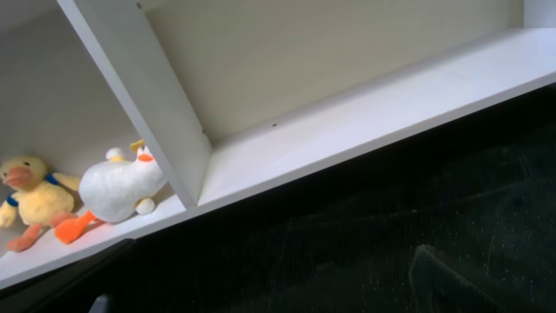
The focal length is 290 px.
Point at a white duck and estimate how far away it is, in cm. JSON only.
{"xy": [120, 183], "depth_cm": 33.9}
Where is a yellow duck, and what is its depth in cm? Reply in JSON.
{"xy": [45, 203], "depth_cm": 40.7}
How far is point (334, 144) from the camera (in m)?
0.324
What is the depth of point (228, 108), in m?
0.462
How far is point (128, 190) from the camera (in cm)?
34.0
